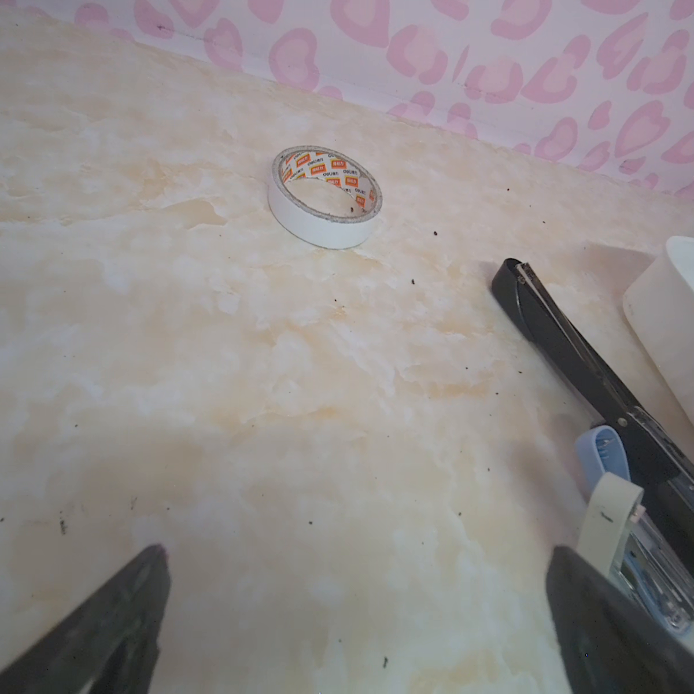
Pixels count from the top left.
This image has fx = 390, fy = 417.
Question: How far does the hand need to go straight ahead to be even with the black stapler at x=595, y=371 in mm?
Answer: 182

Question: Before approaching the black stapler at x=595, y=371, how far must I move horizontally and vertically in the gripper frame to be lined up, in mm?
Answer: 180 to the right and 55 down

